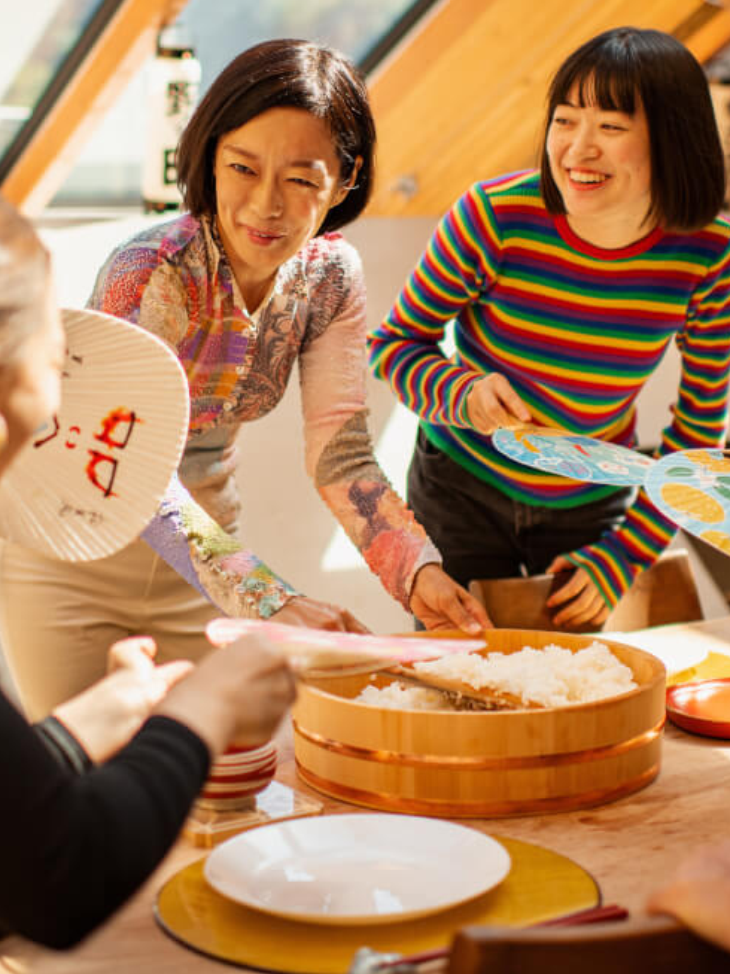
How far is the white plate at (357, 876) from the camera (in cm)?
131.7
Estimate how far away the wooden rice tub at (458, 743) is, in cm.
153.2
